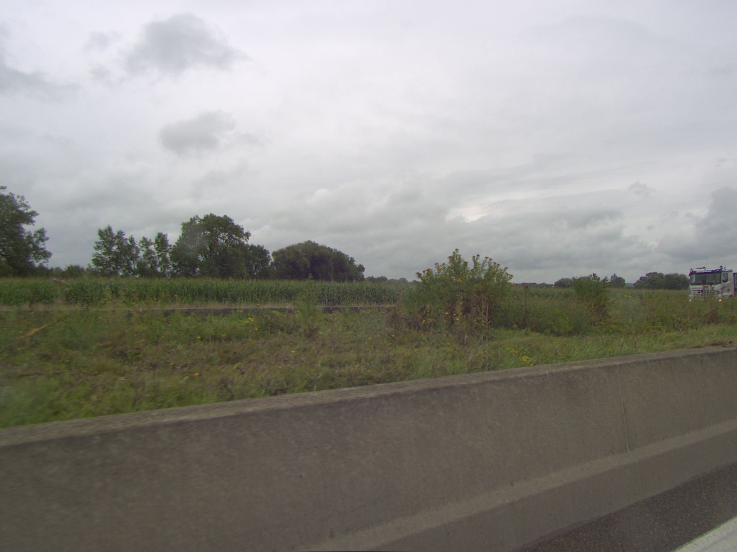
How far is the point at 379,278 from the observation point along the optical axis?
4562 centimetres

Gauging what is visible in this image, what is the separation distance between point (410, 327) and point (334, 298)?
1322 inches

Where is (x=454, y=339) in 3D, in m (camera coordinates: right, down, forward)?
(0.89, 0.63, 4.69)

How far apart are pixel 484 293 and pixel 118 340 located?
4.39 meters

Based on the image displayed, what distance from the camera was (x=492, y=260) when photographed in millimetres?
6112

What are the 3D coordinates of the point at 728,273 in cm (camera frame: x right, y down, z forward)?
(2838, -19, 3669)

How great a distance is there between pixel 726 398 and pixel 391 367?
3.40 metres

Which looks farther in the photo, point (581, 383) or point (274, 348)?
point (274, 348)

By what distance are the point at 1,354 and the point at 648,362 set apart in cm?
497

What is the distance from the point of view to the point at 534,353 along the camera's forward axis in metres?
3.96

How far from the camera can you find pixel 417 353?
11.7ft

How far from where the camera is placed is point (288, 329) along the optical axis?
17.1ft

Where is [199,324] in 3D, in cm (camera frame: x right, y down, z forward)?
(-180, 50, 477)

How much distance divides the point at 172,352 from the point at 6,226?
94724mm

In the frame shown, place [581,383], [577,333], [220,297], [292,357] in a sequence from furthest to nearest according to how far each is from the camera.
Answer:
[220,297], [577,333], [292,357], [581,383]

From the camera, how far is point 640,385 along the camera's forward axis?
3.54 metres

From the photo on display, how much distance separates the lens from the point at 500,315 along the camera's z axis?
6.36 m

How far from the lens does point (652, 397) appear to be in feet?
11.6

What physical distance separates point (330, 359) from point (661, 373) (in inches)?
104

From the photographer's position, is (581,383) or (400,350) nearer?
(581,383)

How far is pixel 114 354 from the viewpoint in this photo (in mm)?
3356

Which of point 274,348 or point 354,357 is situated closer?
point 354,357

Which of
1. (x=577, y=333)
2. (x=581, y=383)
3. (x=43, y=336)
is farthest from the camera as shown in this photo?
(x=577, y=333)
